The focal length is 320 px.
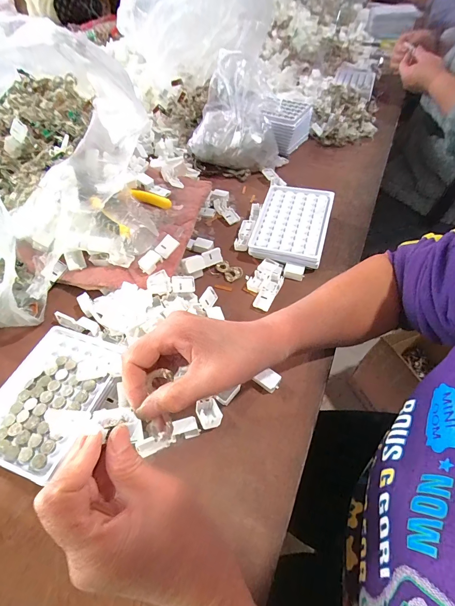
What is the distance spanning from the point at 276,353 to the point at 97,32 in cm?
134.5

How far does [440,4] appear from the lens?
1.277 m

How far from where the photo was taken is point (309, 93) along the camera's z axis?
0.758 metres

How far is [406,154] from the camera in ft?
2.671

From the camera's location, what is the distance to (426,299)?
298 millimetres

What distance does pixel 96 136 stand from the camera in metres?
0.461

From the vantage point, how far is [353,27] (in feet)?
3.439

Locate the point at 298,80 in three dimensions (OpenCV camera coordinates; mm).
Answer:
(176, -557, 791)

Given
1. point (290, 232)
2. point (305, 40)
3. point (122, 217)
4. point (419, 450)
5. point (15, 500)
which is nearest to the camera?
point (419, 450)

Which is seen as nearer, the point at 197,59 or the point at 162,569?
the point at 162,569

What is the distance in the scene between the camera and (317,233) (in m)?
0.427

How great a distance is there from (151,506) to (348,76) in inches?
41.93

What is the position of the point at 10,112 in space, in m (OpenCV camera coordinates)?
(-0.385, -0.339, 0.562)

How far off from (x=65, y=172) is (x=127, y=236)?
12.7 centimetres

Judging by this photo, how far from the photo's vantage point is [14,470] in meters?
0.259

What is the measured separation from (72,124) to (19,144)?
8.6 cm

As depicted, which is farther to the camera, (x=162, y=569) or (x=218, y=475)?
(x=218, y=475)

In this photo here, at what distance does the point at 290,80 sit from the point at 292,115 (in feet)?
0.988

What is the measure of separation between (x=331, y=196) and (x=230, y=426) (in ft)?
1.155

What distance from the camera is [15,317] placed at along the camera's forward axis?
0.326 meters

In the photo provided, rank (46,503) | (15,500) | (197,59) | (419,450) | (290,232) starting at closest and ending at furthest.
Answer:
(46,503)
(419,450)
(15,500)
(290,232)
(197,59)

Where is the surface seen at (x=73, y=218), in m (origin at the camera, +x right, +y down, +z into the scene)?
(-0.186, -0.102, 0.383)

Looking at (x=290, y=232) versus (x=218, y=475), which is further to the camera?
(x=290, y=232)
